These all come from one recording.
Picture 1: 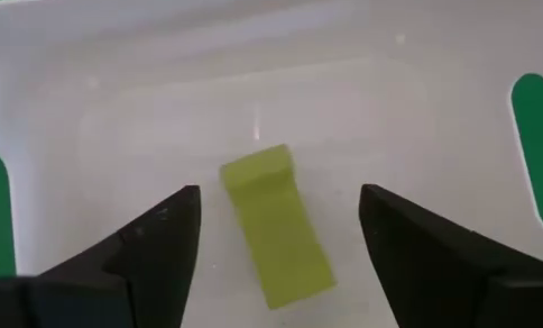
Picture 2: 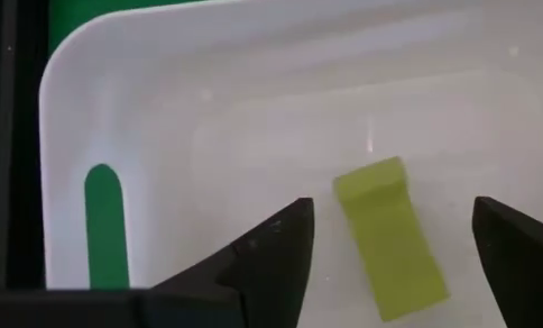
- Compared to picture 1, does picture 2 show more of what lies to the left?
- Yes.
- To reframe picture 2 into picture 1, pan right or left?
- Right.
